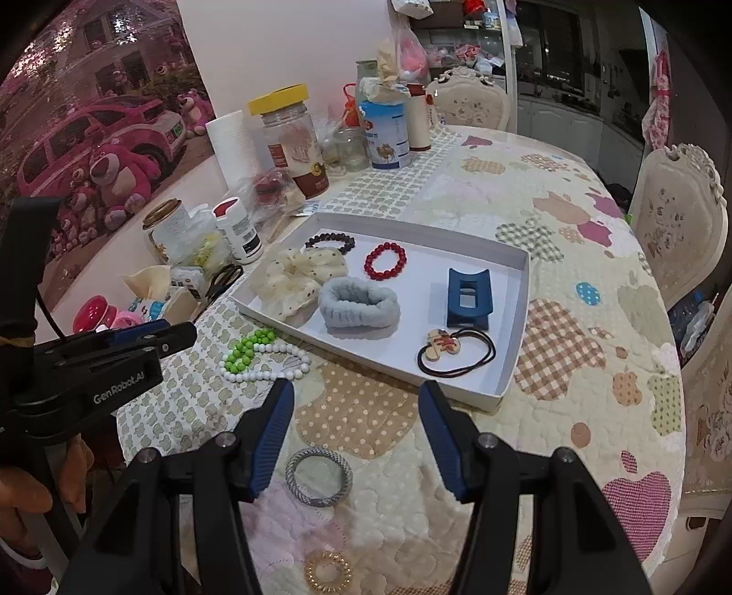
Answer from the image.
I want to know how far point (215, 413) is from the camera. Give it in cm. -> 27.4
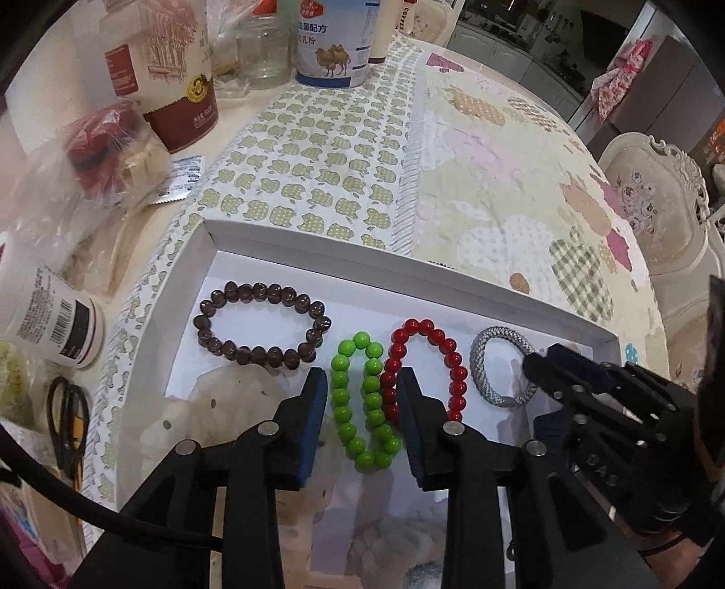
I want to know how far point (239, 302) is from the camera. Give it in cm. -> 15.9
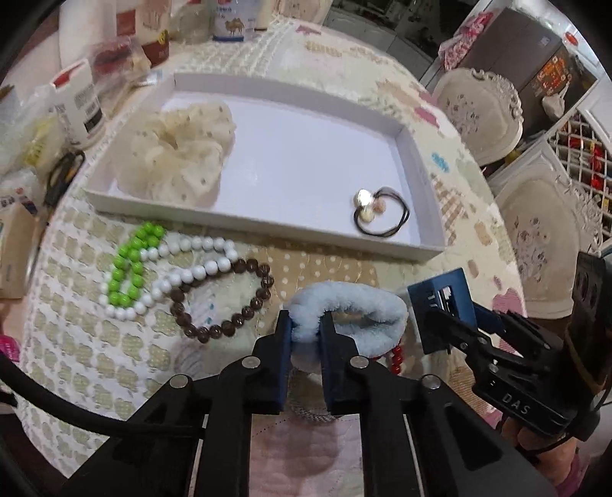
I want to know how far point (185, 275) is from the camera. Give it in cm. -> 14.5
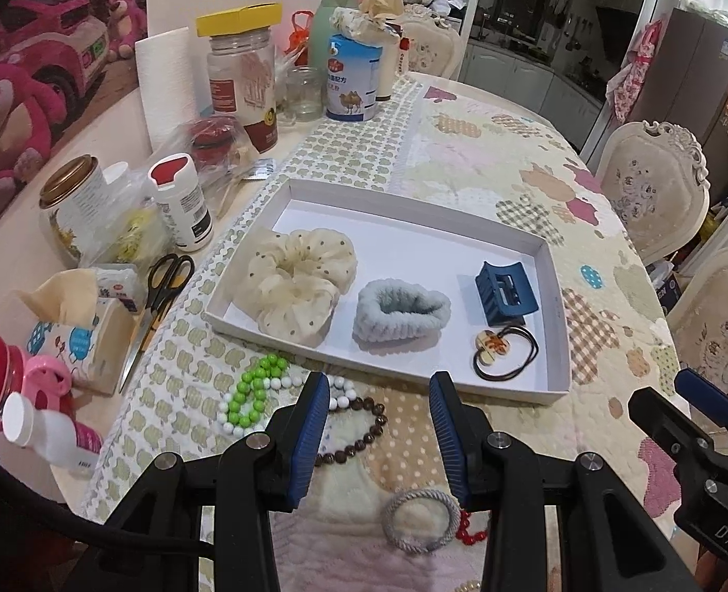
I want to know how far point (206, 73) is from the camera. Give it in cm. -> 35.4
